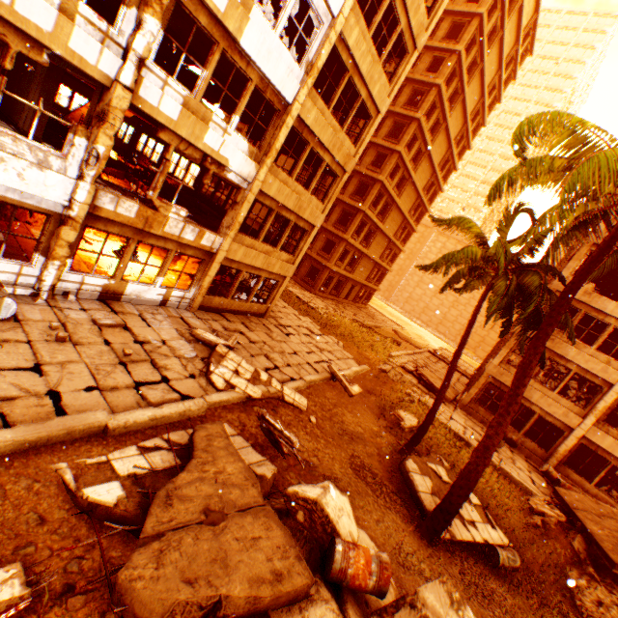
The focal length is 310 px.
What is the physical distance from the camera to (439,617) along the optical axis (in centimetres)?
418

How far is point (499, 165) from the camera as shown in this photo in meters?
67.6

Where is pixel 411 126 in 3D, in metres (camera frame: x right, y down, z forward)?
(9.28, -16.43, 27.89)

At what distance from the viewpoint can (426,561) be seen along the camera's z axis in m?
7.09

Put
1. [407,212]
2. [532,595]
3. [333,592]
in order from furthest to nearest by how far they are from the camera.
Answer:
[407,212], [532,595], [333,592]

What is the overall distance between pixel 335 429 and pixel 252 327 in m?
6.33

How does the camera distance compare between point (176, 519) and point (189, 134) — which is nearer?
point (176, 519)

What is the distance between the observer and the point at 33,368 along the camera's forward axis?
6336mm

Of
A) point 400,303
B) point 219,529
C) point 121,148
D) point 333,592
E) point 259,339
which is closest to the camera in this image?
point 219,529

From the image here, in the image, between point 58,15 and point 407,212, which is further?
point 407,212

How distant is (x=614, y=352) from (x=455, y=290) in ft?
85.7

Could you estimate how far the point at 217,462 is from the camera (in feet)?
18.4

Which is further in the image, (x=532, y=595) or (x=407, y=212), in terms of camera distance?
(x=407, y=212)

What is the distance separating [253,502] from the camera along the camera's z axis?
488cm

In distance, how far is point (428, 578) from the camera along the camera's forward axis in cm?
647

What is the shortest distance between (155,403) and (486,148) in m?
84.5

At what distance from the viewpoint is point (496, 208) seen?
7419 centimetres

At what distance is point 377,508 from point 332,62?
54.8ft

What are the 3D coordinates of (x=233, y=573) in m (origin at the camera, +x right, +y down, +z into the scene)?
(-0.91, 3.17, 3.71)

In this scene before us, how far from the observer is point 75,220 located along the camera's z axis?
8.06 meters

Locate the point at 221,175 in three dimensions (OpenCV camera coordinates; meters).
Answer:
(-3.02, -4.62, 10.67)

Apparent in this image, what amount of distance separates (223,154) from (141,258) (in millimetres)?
7121

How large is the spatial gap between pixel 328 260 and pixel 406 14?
1981 cm
